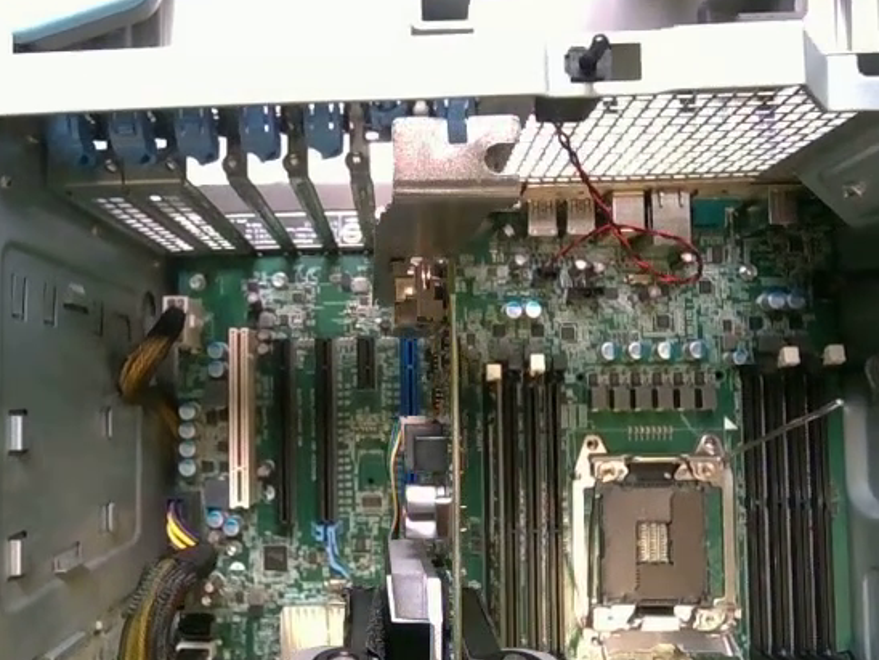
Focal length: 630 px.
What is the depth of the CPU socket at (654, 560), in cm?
29.6
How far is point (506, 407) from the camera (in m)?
0.30
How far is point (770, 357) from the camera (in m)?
0.29
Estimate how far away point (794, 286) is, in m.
0.30
